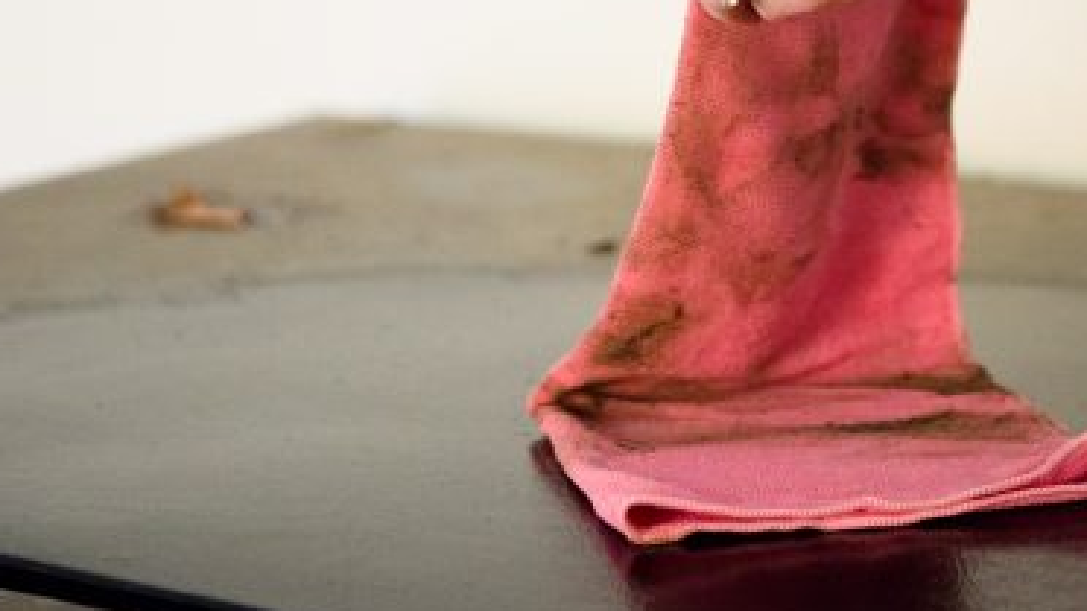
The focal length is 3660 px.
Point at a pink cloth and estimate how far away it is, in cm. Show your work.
Pixel: (805, 299)
Endpoints: (781, 527), (840, 7)
Span in the image = sqrt((840 - 781)^2 + (527 - 7)^2) = 523 px
Real span ≈ 23.0 cm
Distance = focal length * real span / span in the image = 3660 * 23.0 / 523 = 161.0 cm
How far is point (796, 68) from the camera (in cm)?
161.7
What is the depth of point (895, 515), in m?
1.460
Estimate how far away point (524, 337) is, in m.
1.763
